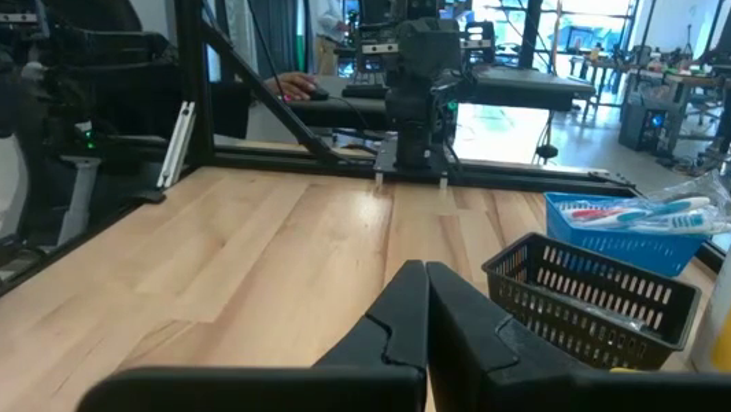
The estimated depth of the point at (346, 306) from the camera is 41 centimeters.
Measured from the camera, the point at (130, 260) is 47 centimeters away.
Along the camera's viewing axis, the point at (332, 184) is 72 centimeters out.
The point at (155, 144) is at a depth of 80 centimeters.
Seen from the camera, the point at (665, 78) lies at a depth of 362 centimeters.
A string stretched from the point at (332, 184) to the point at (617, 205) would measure 41 centimeters.
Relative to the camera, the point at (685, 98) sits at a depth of 360 centimeters.
